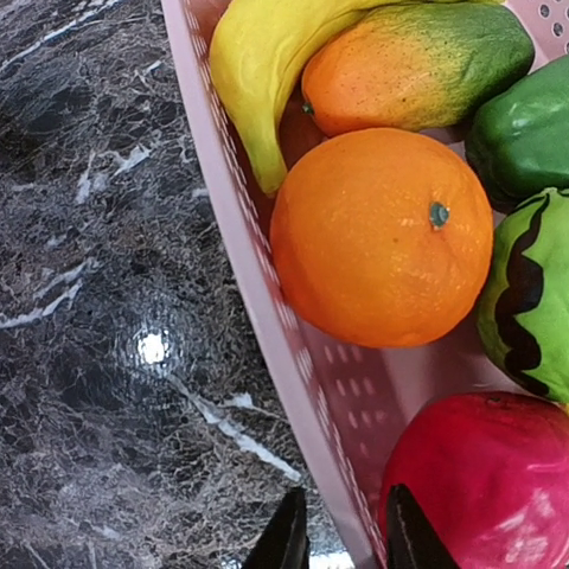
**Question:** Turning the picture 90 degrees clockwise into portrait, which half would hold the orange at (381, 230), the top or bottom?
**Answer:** bottom

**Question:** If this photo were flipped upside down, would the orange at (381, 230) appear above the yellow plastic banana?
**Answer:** yes

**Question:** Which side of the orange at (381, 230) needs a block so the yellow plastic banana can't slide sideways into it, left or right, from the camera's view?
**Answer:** left

